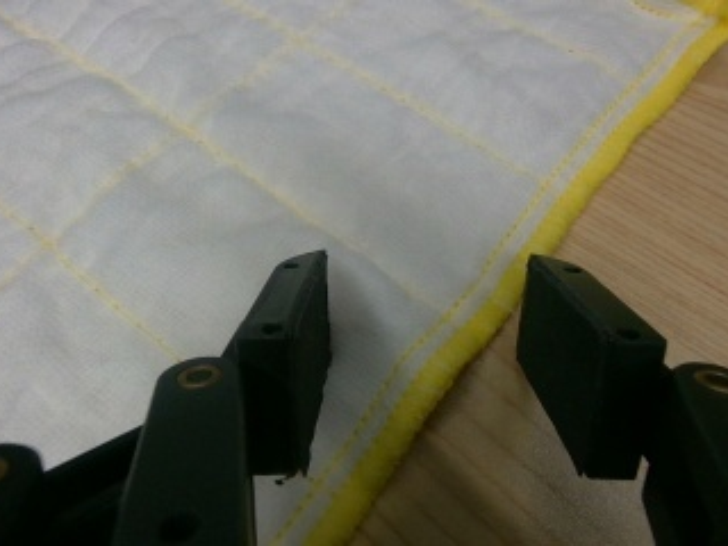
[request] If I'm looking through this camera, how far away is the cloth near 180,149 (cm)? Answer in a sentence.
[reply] It's about 13.5 cm away.
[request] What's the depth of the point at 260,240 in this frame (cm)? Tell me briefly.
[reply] Roughly 12.3 cm from the viewpoint.
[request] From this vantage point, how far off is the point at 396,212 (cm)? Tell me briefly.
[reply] 12.6 cm or so.
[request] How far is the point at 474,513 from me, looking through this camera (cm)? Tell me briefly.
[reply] 9.7 cm or so.
